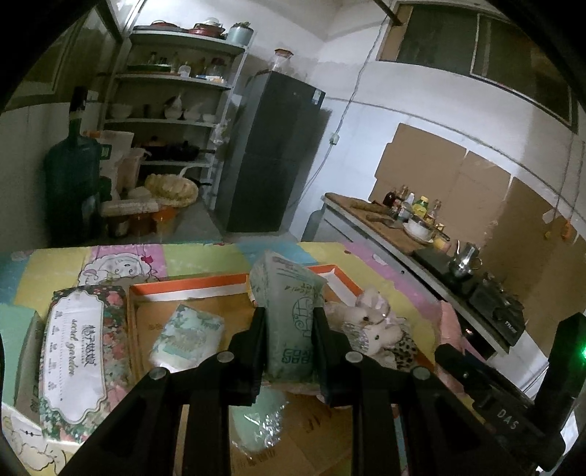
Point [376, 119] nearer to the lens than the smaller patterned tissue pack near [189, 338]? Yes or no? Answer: no
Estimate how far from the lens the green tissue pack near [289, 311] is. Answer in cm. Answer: 11 cm, roughly.
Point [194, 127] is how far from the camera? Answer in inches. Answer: Point [194, 127] sits about 65 in away.
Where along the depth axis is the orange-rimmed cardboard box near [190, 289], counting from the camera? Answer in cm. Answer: Approximately 24 cm.
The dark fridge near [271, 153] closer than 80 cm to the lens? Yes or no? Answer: no
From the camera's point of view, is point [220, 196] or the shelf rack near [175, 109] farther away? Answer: point [220, 196]
